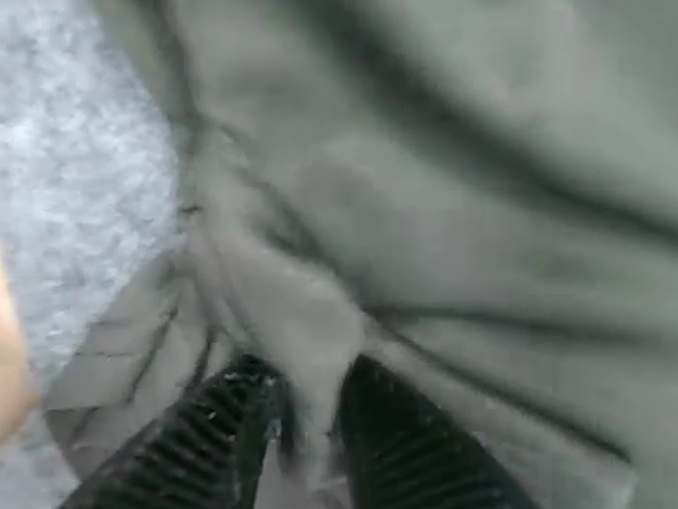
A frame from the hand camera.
Query: How far is the spot at (670, 82) from where the picture was taken, in cm? Round it. Digits only.
Result: 11
Query: the depth at the spot at (272, 9), in cm? Round it. Digits only.
Result: 10
Query: Could you check which is nearer to the camera, the spot at (155, 398) or the spot at (266, 74)?
Result: spot at (266, 74)
